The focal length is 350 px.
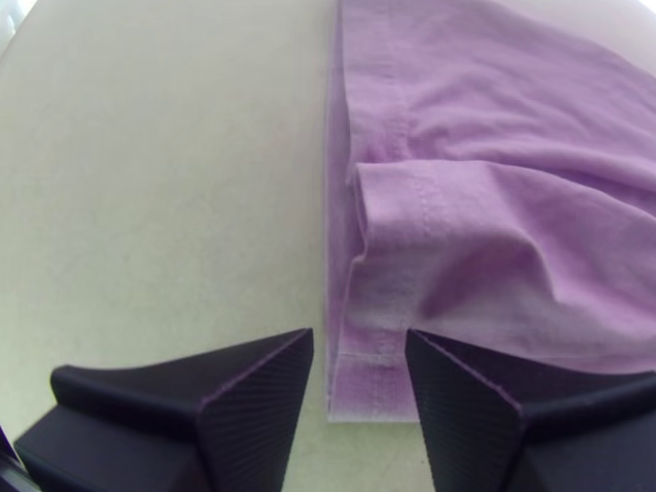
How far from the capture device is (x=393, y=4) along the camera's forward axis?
14.9 cm

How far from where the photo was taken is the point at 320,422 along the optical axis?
0.119 meters

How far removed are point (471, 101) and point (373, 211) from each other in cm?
8.5

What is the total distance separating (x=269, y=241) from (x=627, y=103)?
250mm

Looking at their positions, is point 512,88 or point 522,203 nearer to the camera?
point 522,203

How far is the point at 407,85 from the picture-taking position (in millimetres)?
140

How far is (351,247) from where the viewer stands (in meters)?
0.128

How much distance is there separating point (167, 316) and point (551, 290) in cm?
15.5

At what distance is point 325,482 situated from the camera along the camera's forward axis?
0.374 feet

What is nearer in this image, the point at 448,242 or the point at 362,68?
the point at 448,242

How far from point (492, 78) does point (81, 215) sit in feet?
0.695

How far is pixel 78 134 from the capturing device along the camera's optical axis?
0.136m

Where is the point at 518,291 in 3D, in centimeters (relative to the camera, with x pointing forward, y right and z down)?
(12.1, 7.5, 1.8)

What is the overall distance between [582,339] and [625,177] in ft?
0.317

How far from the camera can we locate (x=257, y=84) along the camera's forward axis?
0.144 metres

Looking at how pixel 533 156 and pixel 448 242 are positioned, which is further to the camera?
pixel 533 156

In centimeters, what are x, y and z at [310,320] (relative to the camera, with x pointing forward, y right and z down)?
(12.6, -0.7, 2.8)

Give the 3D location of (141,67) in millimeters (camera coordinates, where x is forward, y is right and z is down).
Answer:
(144, -100, -93)

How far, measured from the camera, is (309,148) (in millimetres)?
139

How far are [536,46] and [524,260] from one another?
14.4cm

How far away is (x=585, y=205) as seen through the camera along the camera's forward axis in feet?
0.405
